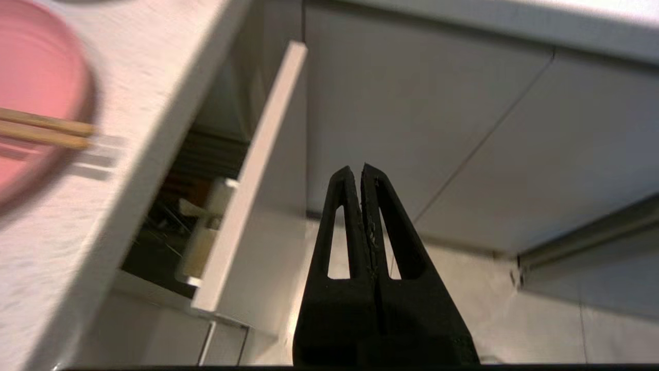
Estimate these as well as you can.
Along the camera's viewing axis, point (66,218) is 22 cm out.
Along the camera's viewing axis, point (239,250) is 30 cm out.
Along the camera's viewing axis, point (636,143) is 54 cm out.
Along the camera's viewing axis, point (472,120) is 56 cm out.
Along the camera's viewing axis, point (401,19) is 41 cm out.
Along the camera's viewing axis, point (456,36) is 42 cm out.
